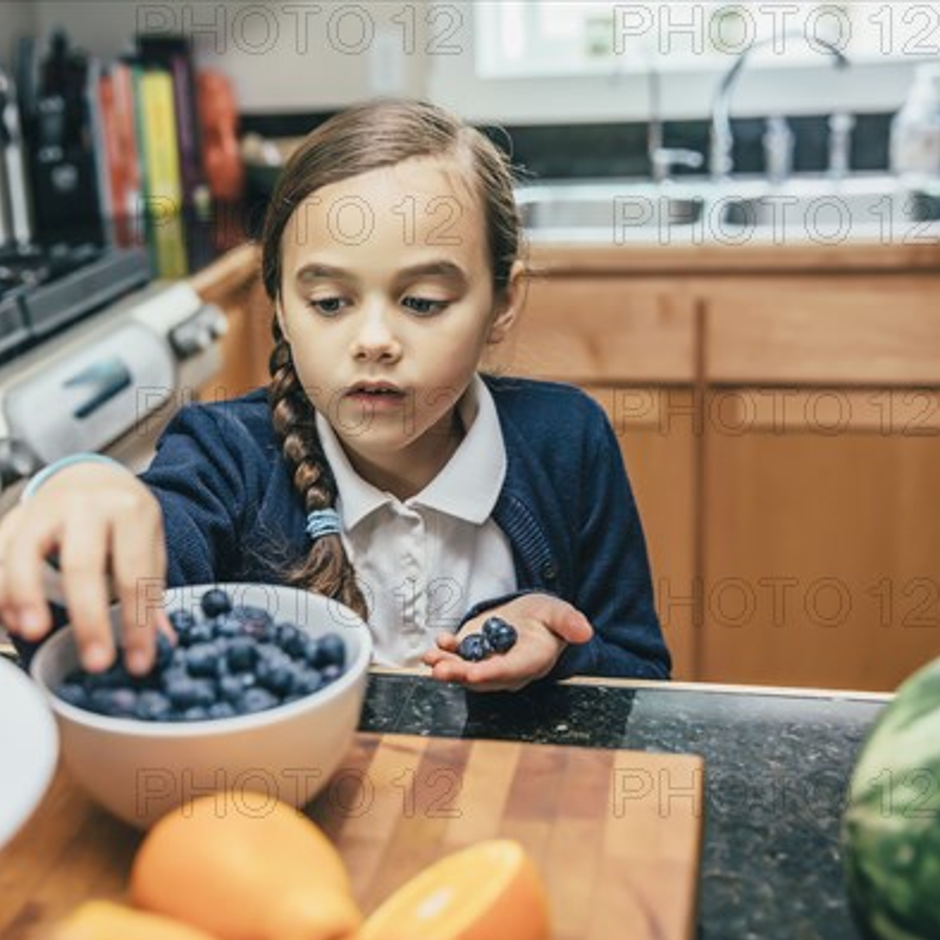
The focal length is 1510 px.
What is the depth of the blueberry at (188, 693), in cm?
69.5
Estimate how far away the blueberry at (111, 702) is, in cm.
69.8
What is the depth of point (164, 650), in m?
0.728
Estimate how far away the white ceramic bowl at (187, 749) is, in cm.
68.3
